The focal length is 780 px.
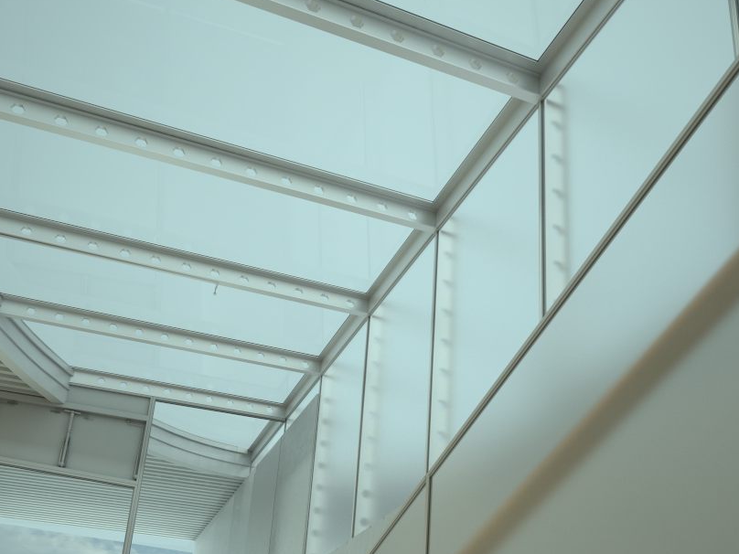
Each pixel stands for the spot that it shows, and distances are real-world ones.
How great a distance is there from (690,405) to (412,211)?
6314 mm

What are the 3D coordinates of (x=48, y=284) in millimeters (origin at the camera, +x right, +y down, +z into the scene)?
(-3560, 107, 8992)

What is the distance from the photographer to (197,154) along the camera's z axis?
6.98 meters

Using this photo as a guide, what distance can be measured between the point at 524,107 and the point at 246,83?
82.7 inches

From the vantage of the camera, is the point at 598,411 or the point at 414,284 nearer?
the point at 598,411

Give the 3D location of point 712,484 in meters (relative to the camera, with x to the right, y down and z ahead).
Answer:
(0.57, 0.33, 1.24)

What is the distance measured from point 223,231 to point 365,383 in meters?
2.09

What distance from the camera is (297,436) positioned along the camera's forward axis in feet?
34.6

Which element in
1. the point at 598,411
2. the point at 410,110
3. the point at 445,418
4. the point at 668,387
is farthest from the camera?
the point at 410,110

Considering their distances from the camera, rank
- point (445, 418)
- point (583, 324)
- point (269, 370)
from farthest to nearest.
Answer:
point (269, 370)
point (445, 418)
point (583, 324)

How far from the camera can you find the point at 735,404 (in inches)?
49.6

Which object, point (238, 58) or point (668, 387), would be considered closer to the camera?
point (668, 387)

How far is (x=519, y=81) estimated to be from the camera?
6245 millimetres

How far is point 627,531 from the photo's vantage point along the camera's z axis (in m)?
1.39

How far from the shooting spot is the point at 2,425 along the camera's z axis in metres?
10.1

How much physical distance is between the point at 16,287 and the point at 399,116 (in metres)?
4.96

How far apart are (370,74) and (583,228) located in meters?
2.18

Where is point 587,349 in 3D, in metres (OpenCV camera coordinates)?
(0.48, 0.16, 1.73)

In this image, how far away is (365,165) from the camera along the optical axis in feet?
23.7

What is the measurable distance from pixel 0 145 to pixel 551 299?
15.9 feet

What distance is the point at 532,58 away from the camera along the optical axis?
20.5ft

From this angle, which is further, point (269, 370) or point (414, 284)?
point (269, 370)

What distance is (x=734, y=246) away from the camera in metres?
1.40
